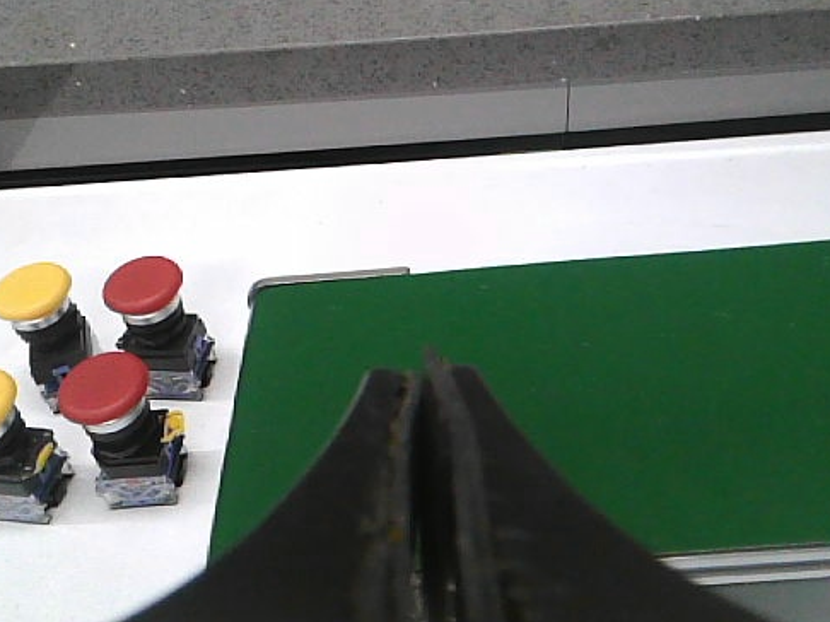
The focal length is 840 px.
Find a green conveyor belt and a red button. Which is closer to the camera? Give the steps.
Green conveyor belt: pixel (740, 397), depth ≈ 33.5 cm
Red button: pixel (144, 284), depth ≈ 40.7 cm
Depths: 33.5 < 40.7
Answer: green conveyor belt
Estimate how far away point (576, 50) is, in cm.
53.7
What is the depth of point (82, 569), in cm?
37.5
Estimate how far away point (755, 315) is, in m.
0.367
